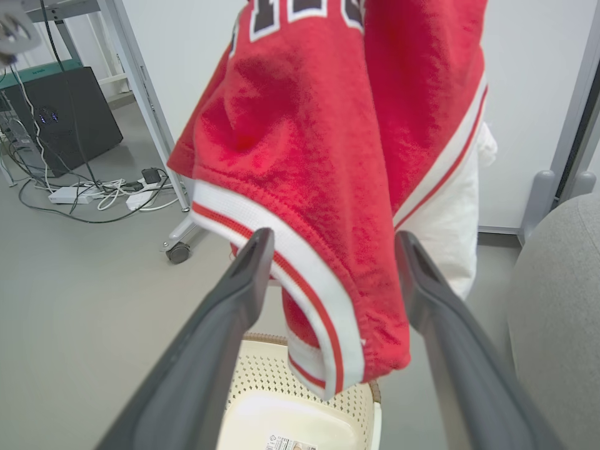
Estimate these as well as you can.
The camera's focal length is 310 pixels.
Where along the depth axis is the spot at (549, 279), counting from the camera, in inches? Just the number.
13.2
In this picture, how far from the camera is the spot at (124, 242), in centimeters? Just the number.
107.8
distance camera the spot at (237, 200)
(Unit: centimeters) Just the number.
11.6
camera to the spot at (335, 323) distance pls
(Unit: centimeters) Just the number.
12.1
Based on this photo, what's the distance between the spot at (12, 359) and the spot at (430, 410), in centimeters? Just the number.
91.7
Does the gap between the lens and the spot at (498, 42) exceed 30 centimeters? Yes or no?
Yes
